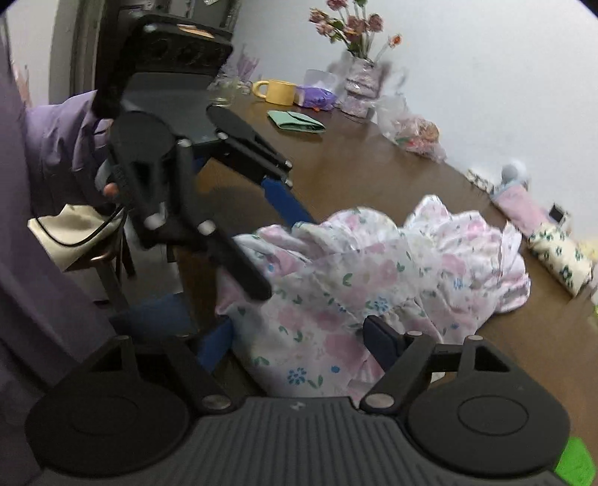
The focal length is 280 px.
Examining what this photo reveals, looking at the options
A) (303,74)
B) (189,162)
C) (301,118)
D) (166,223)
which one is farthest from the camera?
(303,74)

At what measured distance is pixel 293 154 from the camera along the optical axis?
45.1cm

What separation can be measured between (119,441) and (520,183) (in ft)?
2.603

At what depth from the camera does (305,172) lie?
397mm

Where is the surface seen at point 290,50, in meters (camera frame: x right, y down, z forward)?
(-0.046, -1.295, 1.505)

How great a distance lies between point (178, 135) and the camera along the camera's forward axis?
5.80 inches

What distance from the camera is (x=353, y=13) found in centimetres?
81.2

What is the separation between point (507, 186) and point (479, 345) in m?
0.660

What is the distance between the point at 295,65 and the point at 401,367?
5.992ft

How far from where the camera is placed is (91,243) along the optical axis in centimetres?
54.7

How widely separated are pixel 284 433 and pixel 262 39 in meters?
2.483

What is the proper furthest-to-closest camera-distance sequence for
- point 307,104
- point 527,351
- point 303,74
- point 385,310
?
point 303,74 > point 307,104 > point 527,351 > point 385,310

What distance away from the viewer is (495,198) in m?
0.555

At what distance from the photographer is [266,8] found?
169.4 centimetres

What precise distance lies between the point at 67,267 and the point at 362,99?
3.654 ft

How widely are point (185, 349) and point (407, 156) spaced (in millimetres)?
704

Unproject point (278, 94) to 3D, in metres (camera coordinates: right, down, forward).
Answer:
(-0.061, -0.511, 0.828)

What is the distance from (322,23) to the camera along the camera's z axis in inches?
33.32

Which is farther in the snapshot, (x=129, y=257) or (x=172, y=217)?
(x=129, y=257)

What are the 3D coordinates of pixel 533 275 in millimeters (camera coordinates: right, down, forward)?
(381, 43, 335)

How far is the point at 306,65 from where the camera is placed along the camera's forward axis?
138.8cm

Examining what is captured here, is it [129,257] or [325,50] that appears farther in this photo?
[325,50]
